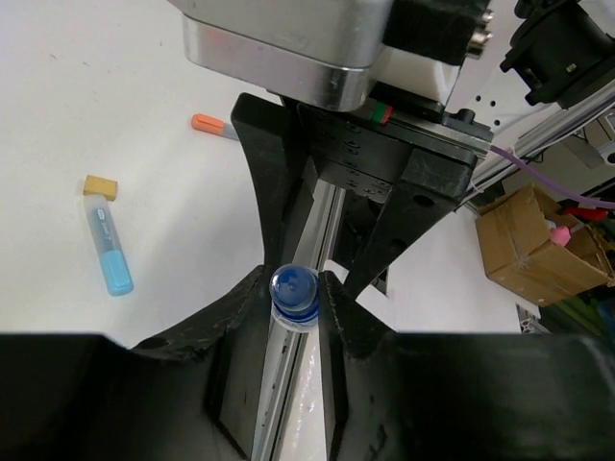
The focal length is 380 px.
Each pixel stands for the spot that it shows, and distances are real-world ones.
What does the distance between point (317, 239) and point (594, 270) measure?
591 mm

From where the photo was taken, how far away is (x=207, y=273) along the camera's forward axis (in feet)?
1.504

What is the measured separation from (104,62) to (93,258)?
31.0 centimetres

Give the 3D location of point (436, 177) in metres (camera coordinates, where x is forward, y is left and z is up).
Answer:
(0.119, -0.041, 0.018)

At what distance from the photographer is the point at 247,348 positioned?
0.095 meters

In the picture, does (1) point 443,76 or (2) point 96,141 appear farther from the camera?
(2) point 96,141

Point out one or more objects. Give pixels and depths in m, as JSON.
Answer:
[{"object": "light-blue marker", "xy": [108, 252], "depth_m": 0.389}, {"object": "orange-capped tube", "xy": [213, 125], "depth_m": 0.570}, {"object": "blue cap", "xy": [294, 291], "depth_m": 0.140}]

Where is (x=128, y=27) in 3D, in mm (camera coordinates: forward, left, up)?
(596, 286, 330)

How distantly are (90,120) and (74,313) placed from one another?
25.3cm

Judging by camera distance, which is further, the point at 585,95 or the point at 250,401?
the point at 585,95

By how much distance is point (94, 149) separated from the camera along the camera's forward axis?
45.5 centimetres

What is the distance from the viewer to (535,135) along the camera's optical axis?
0.745 metres

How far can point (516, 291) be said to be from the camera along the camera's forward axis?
2.845 ft

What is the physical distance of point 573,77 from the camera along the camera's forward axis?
0.367 meters

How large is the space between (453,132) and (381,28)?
6.3 cm

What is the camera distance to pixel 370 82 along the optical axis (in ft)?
0.264

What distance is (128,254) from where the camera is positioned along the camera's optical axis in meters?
0.414
